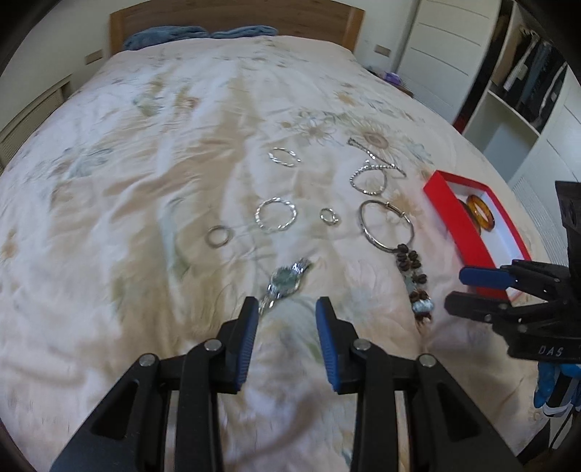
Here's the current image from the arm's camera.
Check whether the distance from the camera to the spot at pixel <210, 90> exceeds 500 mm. no
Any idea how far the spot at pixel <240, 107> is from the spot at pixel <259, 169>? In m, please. 0.150
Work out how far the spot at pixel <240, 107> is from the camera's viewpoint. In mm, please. 301
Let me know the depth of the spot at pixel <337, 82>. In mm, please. 543
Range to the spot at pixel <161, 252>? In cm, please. 15.9
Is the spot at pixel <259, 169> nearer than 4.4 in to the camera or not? no
